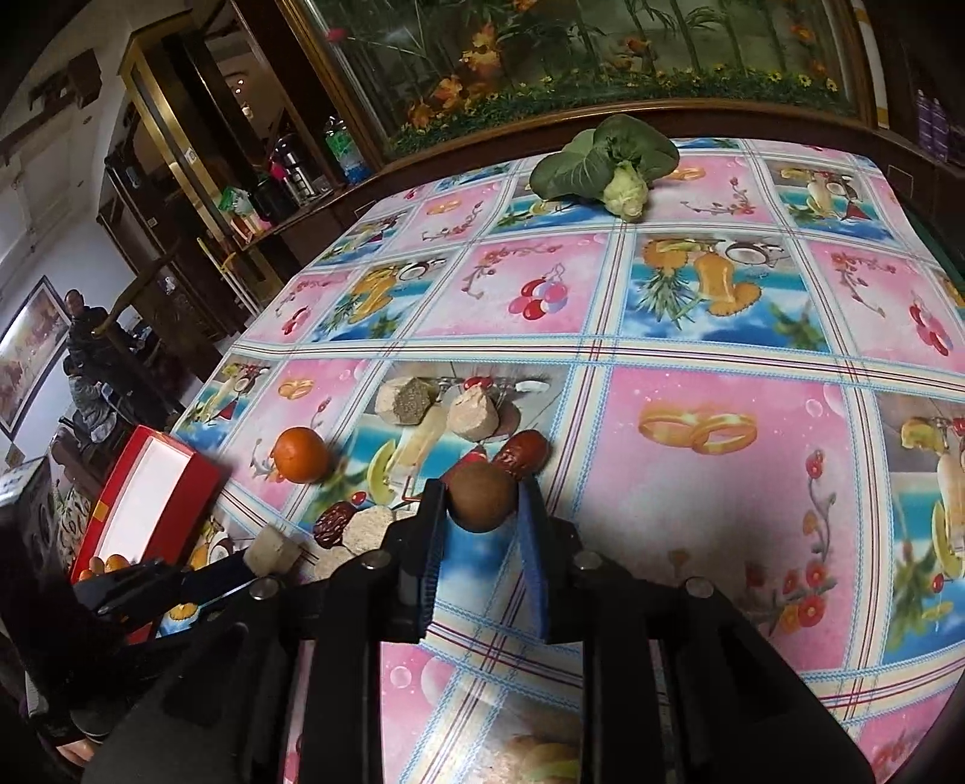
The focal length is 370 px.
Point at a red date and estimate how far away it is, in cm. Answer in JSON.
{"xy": [523, 454], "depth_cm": 15.0}
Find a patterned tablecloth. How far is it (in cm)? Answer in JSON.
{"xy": [712, 435], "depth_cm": 13.4}
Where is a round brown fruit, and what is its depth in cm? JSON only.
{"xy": [484, 498], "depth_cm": 11.9}
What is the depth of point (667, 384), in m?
0.159
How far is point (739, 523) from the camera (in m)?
0.107
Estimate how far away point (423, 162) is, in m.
1.145
